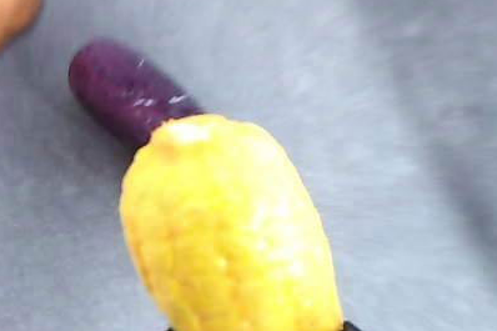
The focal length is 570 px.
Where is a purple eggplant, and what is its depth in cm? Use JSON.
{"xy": [126, 94], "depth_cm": 26.6}
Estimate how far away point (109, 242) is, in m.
0.283
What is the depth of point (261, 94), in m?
0.334
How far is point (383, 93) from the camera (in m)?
0.364
